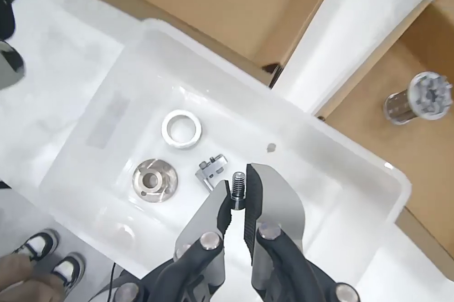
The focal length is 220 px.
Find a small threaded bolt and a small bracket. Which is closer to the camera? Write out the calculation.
Small threaded bolt: at (236, 195), depth ≈ 11.1 cm
Small bracket: at (210, 169), depth ≈ 26.9 cm
Comparison: 11.1 < 26.9
Closer: small threaded bolt
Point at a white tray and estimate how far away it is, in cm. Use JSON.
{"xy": [371, 186], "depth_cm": 23.3}
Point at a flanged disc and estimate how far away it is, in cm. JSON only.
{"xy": [154, 178], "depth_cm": 27.3}
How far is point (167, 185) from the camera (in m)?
0.272
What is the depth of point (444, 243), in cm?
30.2
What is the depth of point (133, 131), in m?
0.272
